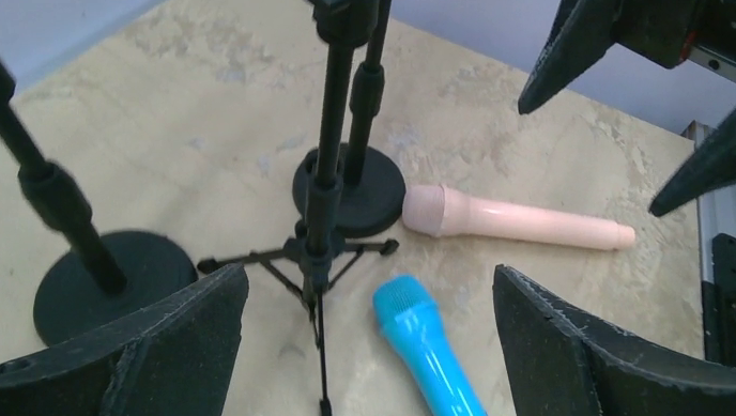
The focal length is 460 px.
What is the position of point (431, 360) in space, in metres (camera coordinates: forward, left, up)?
(0.329, -0.046, -0.110)

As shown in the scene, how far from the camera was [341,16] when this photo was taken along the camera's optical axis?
156 millimetres

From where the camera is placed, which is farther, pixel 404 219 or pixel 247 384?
pixel 404 219

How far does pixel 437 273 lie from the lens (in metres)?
0.415

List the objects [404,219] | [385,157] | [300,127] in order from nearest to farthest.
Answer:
[404,219], [385,157], [300,127]

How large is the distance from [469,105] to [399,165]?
145mm

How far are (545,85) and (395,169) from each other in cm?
22.4

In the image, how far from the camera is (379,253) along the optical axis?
418mm

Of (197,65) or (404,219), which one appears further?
(197,65)

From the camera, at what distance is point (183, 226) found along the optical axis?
0.408 m

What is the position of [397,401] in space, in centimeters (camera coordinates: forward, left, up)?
(34.4, -2.2, -14.5)

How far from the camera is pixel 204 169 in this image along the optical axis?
0.447 m

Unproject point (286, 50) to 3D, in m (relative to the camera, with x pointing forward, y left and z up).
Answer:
(0.573, 0.101, 0.195)

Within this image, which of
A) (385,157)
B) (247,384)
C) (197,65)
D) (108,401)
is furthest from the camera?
(197,65)

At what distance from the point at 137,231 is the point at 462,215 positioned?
0.897 ft

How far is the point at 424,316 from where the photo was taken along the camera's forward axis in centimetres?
34.1

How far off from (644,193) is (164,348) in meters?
0.559

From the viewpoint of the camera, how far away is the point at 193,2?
1.984 ft

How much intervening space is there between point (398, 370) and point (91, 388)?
308 millimetres

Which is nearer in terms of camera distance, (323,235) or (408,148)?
(323,235)

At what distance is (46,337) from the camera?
327mm

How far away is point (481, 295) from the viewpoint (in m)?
0.407

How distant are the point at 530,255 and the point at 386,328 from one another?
17.9 cm
